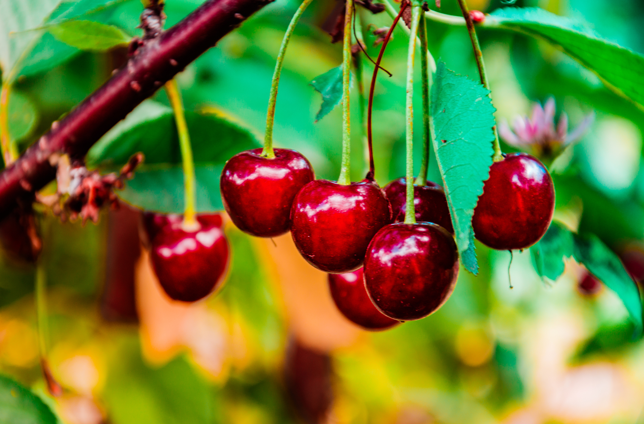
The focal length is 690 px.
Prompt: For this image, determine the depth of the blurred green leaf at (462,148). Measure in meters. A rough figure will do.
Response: Maybe 0.13 m.

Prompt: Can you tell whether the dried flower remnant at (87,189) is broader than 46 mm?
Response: No.

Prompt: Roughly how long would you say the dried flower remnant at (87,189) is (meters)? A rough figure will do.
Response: Looks like 0.03 m.

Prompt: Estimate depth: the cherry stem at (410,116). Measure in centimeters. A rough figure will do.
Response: It's roughly 14 cm from the lens.

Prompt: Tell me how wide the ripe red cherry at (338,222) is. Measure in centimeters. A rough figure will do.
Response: Just about 2 cm.

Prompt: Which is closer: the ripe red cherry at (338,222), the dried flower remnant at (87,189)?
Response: It's the ripe red cherry.

